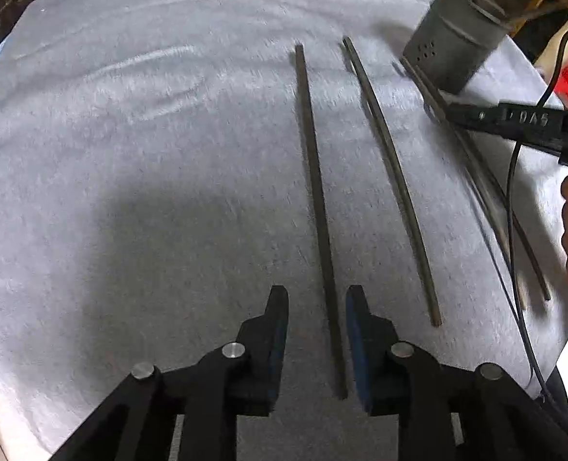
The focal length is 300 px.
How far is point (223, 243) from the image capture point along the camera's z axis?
0.156 metres

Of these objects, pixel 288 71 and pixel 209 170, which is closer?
pixel 209 170

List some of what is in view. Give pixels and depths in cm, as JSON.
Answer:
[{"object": "long dark chopstick", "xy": [314, 196], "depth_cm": 17.4}, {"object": "grey cloth-covered table", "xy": [120, 157], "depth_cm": 16.4}]

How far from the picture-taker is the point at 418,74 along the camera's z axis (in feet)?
0.768

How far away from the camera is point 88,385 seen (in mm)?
116

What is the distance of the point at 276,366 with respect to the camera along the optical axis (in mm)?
80

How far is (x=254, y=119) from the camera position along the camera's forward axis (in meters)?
0.188

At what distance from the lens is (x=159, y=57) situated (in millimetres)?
197

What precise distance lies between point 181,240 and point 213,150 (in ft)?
0.197

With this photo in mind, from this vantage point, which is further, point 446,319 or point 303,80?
point 303,80

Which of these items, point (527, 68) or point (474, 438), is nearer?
point (474, 438)

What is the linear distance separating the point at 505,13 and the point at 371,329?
25.6 cm

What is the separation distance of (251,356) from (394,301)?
10.7 centimetres

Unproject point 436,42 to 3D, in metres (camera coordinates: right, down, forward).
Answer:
(0.130, -0.166, 0.197)

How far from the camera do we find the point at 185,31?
0.704 feet

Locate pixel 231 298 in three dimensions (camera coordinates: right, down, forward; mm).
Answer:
(-27, 35, 147)

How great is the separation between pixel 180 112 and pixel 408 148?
0.541 feet

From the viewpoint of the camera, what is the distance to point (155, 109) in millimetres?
179
